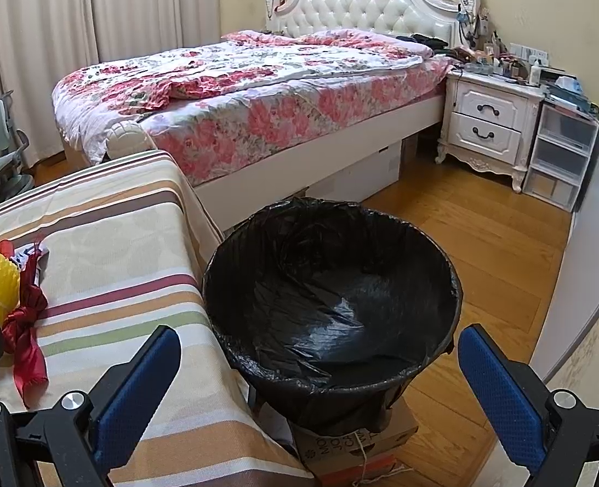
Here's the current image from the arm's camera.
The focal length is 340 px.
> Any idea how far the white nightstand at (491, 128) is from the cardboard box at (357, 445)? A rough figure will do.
roughly 65 inches
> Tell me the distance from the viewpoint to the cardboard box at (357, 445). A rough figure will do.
roughly 17 inches
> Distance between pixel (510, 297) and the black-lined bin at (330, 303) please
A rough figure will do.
roughly 34 inches
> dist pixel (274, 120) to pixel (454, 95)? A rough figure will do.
roughly 46 inches
